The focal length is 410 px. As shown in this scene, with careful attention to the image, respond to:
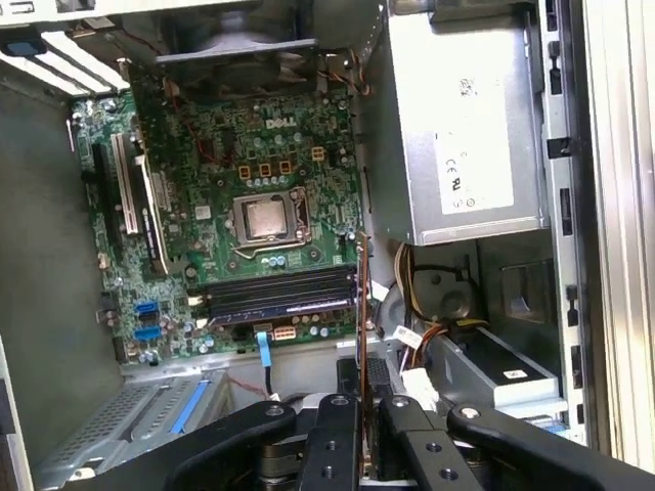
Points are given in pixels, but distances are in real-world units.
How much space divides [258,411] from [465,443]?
2.13 inches

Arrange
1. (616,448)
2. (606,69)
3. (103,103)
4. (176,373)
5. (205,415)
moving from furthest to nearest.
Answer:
1. (176,373)
2. (103,103)
3. (205,415)
4. (616,448)
5. (606,69)

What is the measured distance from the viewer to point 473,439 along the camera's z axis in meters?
0.10

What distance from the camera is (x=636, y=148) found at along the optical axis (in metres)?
0.22

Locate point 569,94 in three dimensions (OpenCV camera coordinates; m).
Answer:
(0.132, -0.085, 0.219)

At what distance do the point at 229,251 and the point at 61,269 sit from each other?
0.13m

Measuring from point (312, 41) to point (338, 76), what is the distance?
110mm

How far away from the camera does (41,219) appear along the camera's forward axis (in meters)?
0.30

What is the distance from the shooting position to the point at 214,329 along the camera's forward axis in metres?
0.38

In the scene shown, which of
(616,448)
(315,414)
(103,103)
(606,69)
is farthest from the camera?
(103,103)

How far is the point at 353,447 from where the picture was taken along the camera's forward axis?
90mm

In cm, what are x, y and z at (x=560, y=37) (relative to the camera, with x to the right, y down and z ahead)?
(12.6, -11.5, 21.6)

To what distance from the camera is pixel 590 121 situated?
21.7 centimetres

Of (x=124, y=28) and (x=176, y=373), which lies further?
(x=176, y=373)

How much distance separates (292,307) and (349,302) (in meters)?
0.05

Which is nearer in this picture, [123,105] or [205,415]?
[205,415]

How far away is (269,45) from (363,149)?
0.17 m

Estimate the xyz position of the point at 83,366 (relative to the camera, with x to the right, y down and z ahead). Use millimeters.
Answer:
(-199, 95, 325)

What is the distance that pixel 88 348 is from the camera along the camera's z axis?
33.6cm

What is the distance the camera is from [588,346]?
9.17 inches

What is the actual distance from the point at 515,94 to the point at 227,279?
0.27m

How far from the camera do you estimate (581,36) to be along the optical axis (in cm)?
21.2
